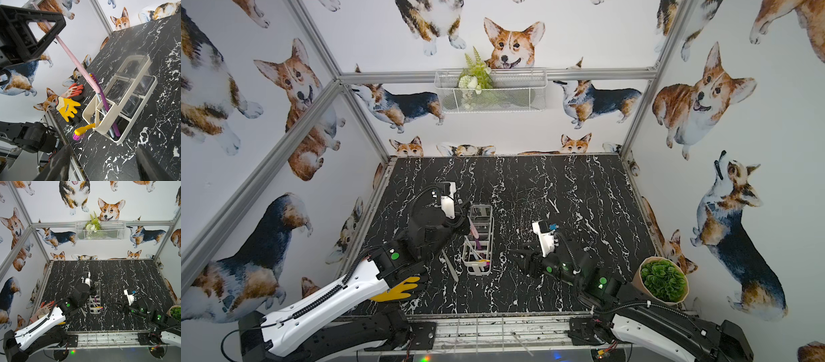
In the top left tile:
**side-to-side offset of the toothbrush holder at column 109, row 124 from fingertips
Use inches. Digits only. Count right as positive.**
0.5

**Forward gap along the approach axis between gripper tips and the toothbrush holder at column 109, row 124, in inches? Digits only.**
4.5

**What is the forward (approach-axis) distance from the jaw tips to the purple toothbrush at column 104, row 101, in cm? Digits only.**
14.5

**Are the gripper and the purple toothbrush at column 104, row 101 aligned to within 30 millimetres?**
no

